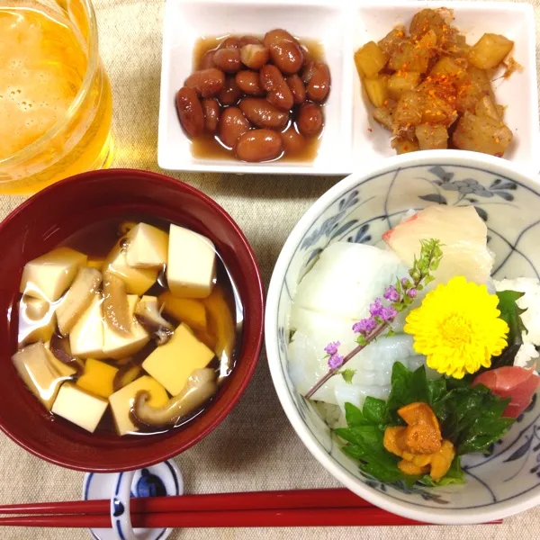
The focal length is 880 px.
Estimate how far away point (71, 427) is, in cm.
40.5
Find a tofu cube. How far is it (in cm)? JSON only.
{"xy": [190, 264], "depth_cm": 41.4}
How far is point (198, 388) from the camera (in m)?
0.403
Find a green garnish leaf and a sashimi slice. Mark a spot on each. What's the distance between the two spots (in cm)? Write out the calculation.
Green garnish leaf: pixel (450, 410), depth ≈ 35.9 cm
Sashimi slice: pixel (348, 280), depth ≈ 37.5 cm
Offset across the image ≈ 6.6 cm
Depth offset = 37.5 - 35.9 = 1.6 cm
Total distance = sqrt(offset across the image^2 + depth offset^2) = sqrt(6.6^2 + 1.6^2) = 6.8 cm
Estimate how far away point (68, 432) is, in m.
0.402
